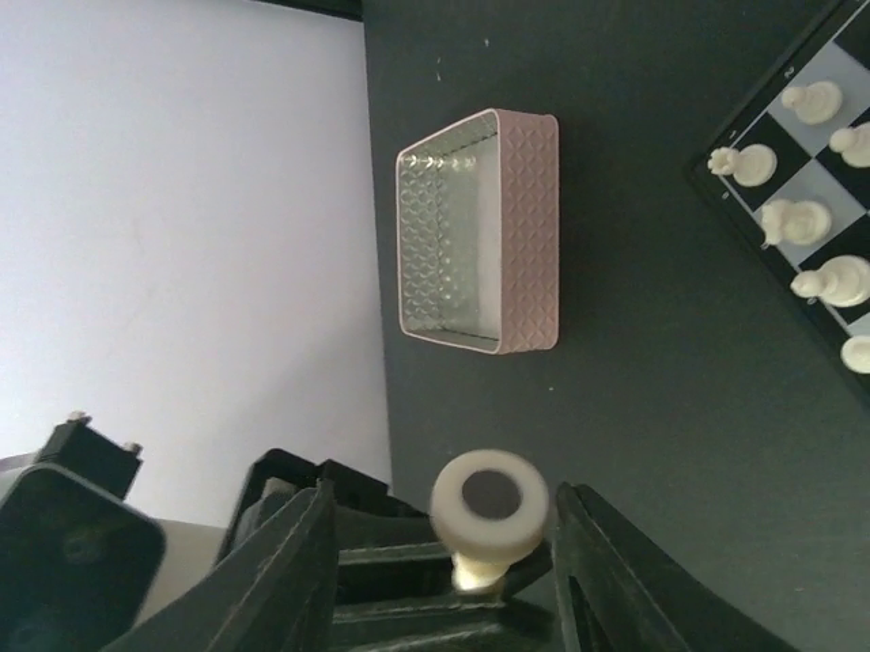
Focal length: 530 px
[request] Tell me the distance between the camera and the black-and-grey checkerboard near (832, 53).
a. 14.5 centimetres
b. 10.1 centimetres
c. 20.9 centimetres
[reply] c. 20.9 centimetres
[request] Tell me the distance between the camera and the white pawn near (840, 281).
a. 4.3 centimetres
b. 2.0 centimetres
c. 9.3 centimetres
d. 20.1 centimetres
[reply] d. 20.1 centimetres
[request] In the left-right direction, how far is the black-and-grey checkerboard from the fingers?
a. 15.4 centimetres to the left
b. 15.4 centimetres to the right
[reply] b. 15.4 centimetres to the right
[request] sideways move needed to align with the white pawn near (840, 281)?
a. 15.2 centimetres to the right
b. 15.2 centimetres to the left
[reply] a. 15.2 centimetres to the right
